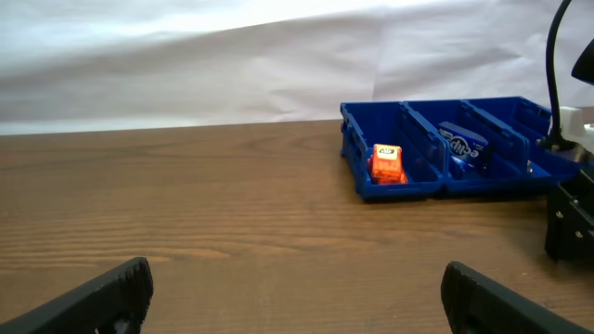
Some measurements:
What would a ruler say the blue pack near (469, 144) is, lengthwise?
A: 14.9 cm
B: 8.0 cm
B
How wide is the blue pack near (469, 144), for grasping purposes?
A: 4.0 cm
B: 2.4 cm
A
